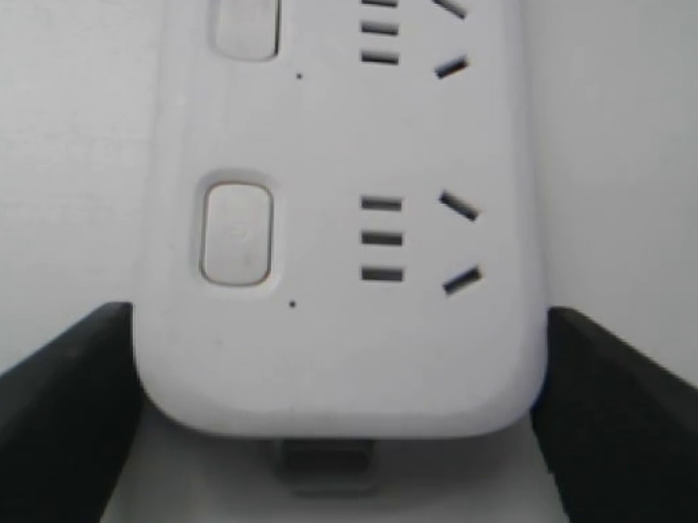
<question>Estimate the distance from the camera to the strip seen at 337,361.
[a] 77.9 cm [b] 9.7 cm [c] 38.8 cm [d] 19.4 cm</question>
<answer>b</answer>
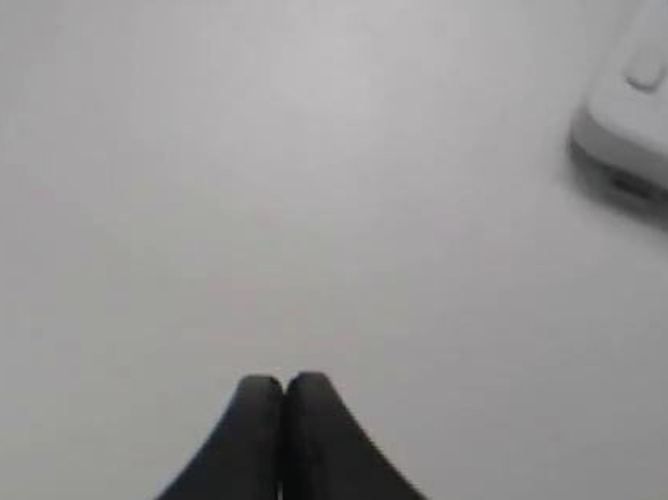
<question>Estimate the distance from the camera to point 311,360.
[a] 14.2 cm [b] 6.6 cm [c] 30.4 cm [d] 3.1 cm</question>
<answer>c</answer>
